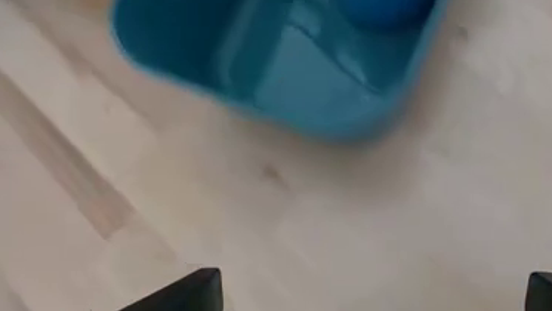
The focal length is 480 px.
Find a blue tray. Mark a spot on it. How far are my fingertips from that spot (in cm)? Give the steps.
Where the fingertips would meet: pixel (376, 284), depth ≈ 10.9 cm
Blue tray: pixel (228, 19), depth ≈ 28.5 cm
Ahead = object depth - fingertip depth = 28.5 - 10.9 = 17.6 cm
Right of the fingertips ≈ -7.1 cm
Down from the fingertips ≈ -12.7 cm
Total distance = √(ahead² + right² + down²) = √(17.6² + (-7.1)² + (-12.7)²) = 22.8 cm
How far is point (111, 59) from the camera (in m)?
0.314
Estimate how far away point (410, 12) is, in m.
0.250
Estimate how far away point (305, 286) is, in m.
0.261
